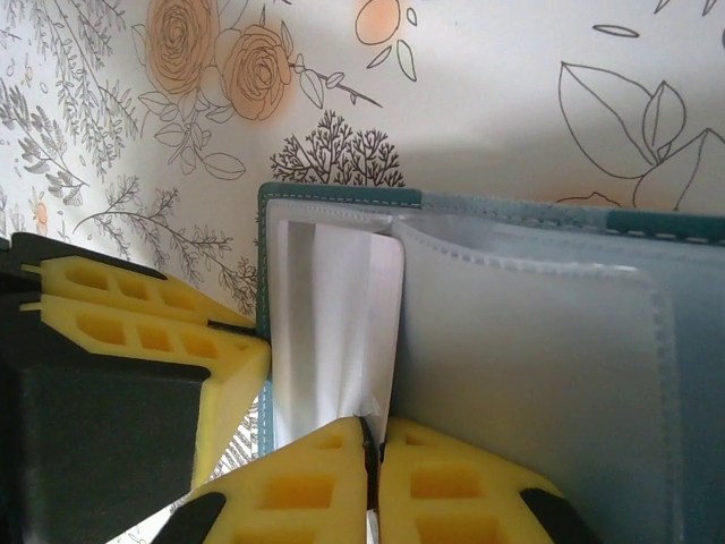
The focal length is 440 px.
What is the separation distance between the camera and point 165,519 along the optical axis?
194mm

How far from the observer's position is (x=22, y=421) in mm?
77

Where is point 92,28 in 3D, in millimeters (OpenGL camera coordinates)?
(-111, 98, -177)

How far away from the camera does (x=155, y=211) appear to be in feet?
0.550

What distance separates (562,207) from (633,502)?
0.163 ft

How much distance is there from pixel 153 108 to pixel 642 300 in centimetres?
16.6

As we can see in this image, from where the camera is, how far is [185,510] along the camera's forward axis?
5.9cm

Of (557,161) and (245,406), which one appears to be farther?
(245,406)

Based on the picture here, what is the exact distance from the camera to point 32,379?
0.074 m

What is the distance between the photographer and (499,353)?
0.248ft

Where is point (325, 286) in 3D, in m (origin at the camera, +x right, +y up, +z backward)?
(-0.010, -0.004, -0.109)

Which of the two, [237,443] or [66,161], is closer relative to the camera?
[237,443]

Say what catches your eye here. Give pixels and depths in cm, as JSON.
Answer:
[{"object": "white credit card", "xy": [335, 317], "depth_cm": 10.6}]

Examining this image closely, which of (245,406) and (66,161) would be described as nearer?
(245,406)

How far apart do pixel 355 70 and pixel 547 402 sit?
0.289 feet

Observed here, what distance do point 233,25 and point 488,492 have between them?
0.456ft

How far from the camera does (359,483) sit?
0.213ft

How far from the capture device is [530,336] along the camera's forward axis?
0.071 m
